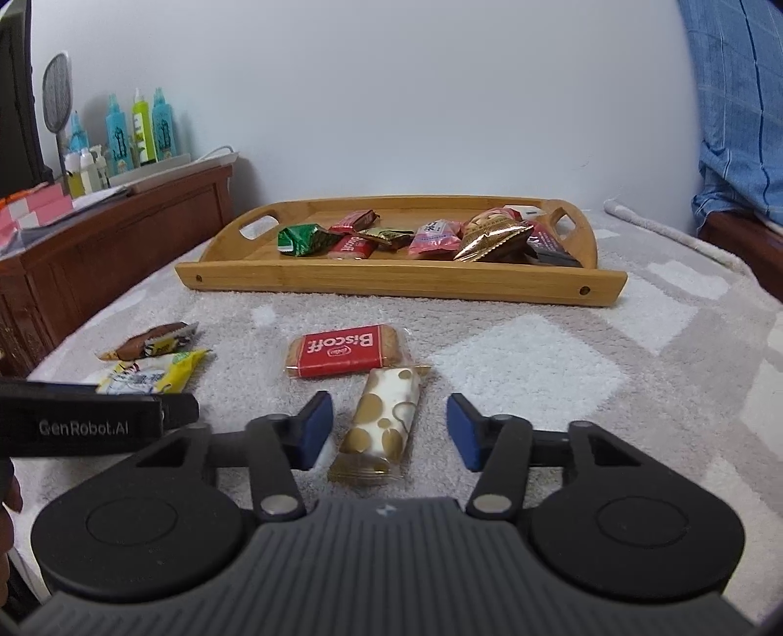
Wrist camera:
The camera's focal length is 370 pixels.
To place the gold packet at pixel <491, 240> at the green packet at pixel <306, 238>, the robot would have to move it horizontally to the left in the image.
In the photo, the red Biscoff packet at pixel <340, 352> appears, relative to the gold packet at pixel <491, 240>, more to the left.
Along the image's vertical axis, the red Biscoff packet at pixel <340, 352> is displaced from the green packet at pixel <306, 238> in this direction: down.
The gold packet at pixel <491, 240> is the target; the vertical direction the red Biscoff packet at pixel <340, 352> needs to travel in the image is up.
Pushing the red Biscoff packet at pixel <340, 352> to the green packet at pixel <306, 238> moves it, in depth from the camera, farther
